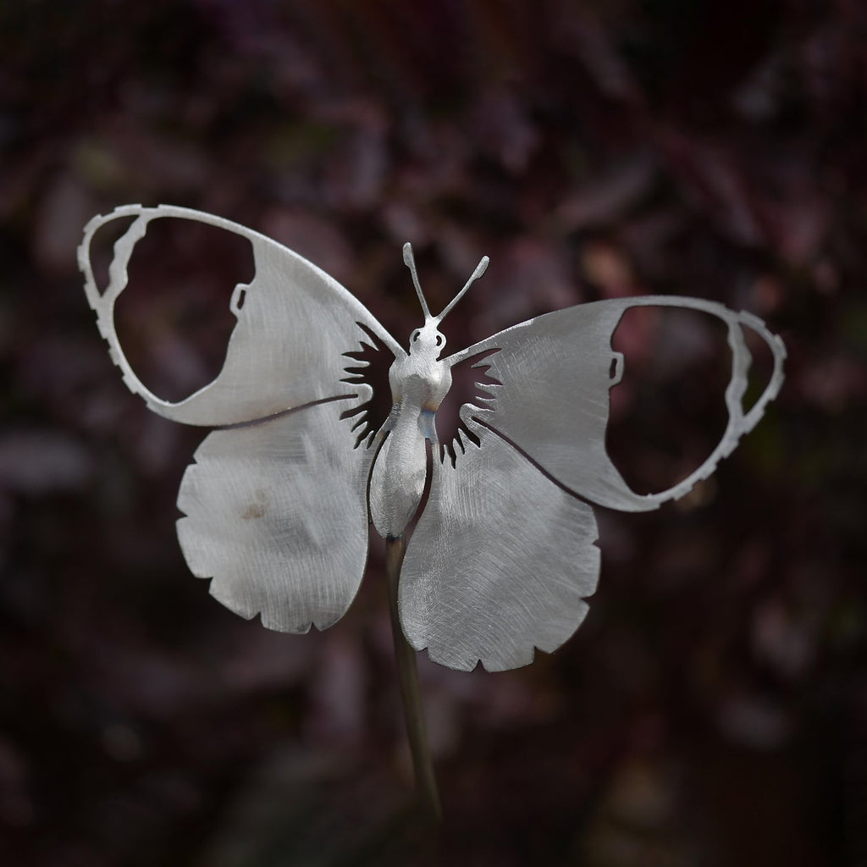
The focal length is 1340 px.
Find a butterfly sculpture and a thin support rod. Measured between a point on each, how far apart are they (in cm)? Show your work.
Butterfly sculpture: pixel (360, 475), depth ≈ 23.4 cm
Thin support rod: pixel (411, 689), depth ≈ 22.5 cm
Difference in the image plane ≈ 3.7 cm
Depth difference = 23.4 − 22.5 = 0.9 cm
Straight-line distance = √(difference in the image plane² + depth difference²) = √(3.7² + 0.9²) = 3.8 cm
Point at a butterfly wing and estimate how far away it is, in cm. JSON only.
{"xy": [269, 433], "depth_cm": 23.5}
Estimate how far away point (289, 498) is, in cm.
23.4
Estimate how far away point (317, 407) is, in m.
0.236
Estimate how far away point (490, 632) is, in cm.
22.8
